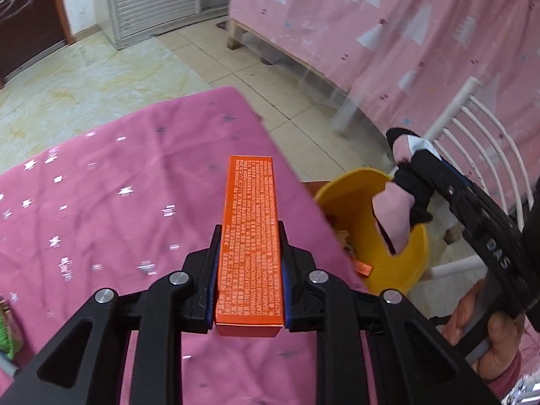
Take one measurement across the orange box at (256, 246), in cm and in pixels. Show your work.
Physical size ~ 2.4 cm
Endpoints: (220, 246), (280, 246)
Apparent size = 280 - 220 = 60 px
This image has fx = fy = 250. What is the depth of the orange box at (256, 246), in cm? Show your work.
Depth = focal length * physical size / apparent size = 250 * 2.4 / 60 = 10.0 cm
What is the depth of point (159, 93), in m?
1.32
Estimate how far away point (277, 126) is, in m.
1.28
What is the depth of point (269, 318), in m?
0.07
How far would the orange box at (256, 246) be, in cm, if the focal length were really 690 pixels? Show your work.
Depth = focal length * physical size / apparent size = 690 * 2.4 / 60 = 27.6 cm
